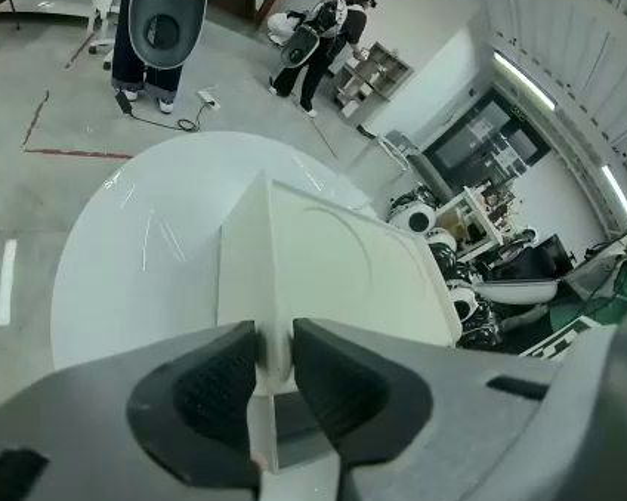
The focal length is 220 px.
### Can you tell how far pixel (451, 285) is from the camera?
roughly 5.5 ft

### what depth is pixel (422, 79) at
roughly 8.7 ft

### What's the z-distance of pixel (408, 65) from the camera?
roughly 8.3 ft

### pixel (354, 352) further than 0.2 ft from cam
yes

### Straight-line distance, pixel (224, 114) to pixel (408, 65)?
roughly 9.5 ft

